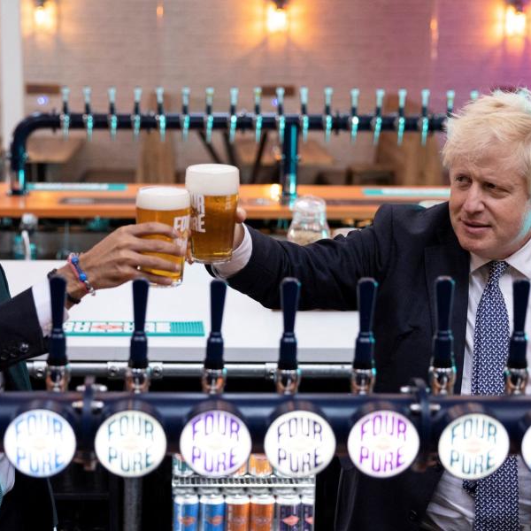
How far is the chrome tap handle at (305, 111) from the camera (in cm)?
532.2
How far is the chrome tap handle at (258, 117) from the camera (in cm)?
527.7
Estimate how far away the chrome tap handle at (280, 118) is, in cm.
530.1
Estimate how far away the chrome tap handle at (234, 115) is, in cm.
527.0
